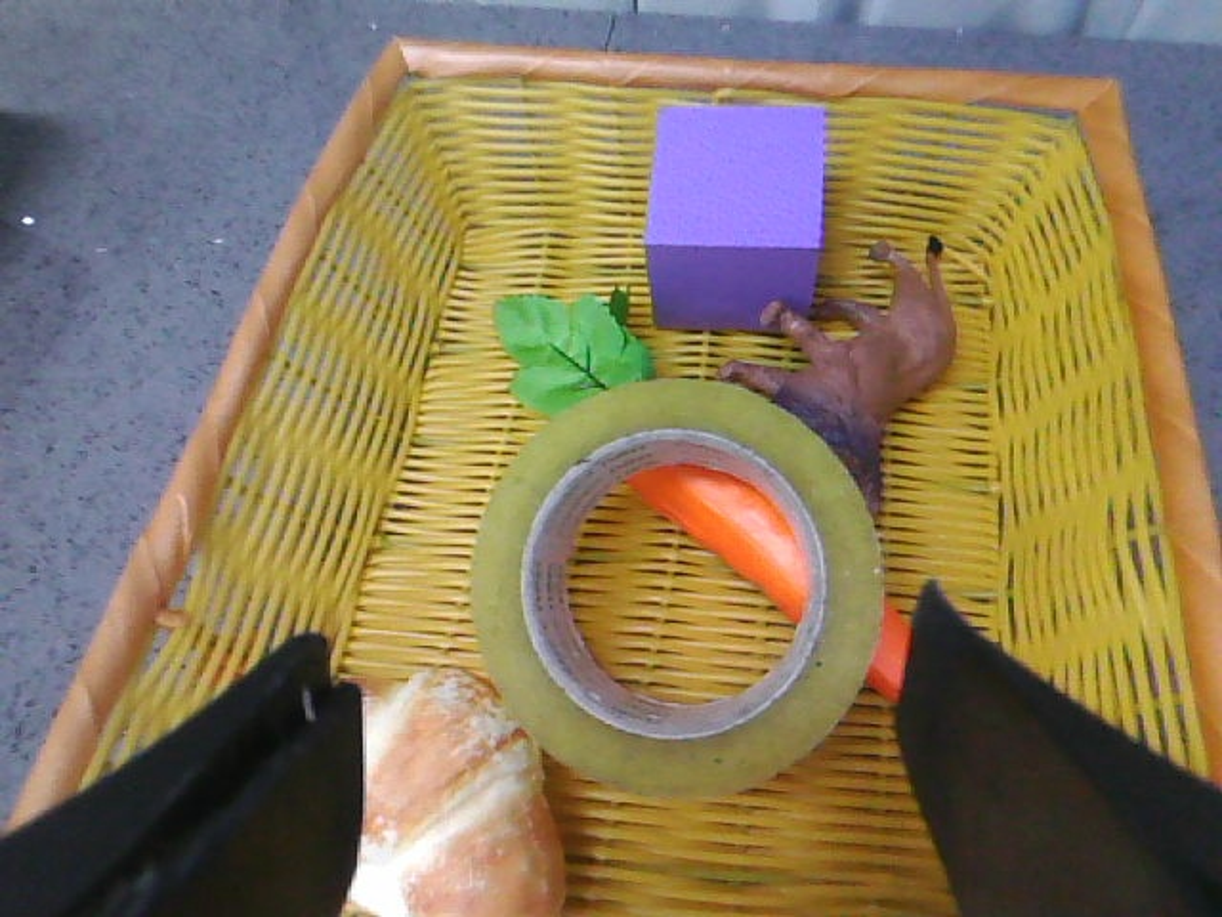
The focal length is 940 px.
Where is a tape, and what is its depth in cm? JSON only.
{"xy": [652, 746], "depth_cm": 24.3}
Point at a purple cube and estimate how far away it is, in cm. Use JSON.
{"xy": [736, 190], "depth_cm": 32.2}
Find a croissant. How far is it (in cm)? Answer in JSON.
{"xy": [461, 839], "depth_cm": 23.7}
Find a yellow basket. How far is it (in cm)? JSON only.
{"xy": [482, 172], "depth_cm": 38.6}
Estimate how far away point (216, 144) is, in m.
0.465
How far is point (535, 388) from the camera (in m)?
0.329
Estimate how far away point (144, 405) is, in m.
0.378
